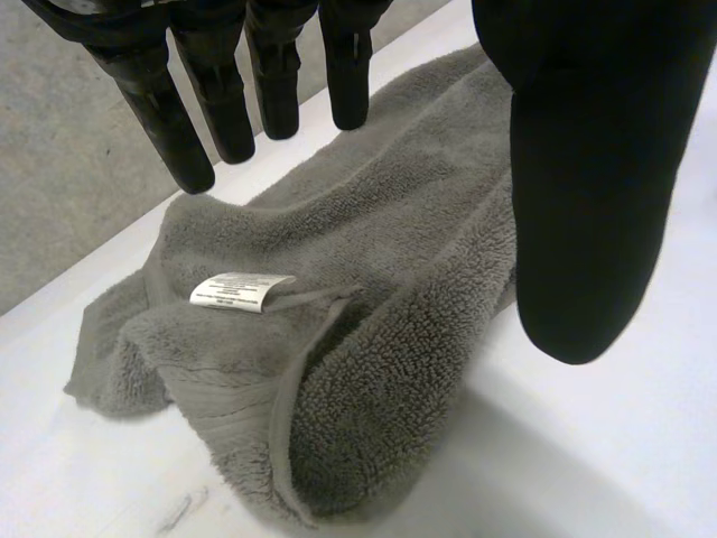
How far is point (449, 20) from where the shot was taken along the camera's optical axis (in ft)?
2.376

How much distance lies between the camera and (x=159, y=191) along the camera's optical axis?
68.2cm

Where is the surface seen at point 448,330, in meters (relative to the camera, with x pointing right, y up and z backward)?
(0.035, -0.023, -0.174)

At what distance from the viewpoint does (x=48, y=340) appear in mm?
451

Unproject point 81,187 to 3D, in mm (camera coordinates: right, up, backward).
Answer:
(-400, 122, -627)

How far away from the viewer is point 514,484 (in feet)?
0.486

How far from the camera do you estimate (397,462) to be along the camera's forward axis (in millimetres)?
160

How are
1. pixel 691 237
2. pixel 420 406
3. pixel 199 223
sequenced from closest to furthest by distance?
pixel 420 406
pixel 691 237
pixel 199 223

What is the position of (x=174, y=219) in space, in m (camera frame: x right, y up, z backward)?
(-0.160, 0.046, -0.378)

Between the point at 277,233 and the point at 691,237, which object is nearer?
the point at 691,237

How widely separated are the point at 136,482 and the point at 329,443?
129mm

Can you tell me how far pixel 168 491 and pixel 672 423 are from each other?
0.696ft

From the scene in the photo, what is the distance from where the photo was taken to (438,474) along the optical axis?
6.31 inches

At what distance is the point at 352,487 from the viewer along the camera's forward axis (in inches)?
6.19

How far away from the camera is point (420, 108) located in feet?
1.243

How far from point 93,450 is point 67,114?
1.707ft

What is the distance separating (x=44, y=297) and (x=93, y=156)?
8.19 inches

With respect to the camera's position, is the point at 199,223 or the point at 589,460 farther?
the point at 199,223

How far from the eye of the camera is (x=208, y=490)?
0.646 feet

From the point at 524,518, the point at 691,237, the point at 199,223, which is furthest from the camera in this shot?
the point at 199,223

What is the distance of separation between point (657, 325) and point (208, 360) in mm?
187

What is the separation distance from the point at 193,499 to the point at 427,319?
13.4cm
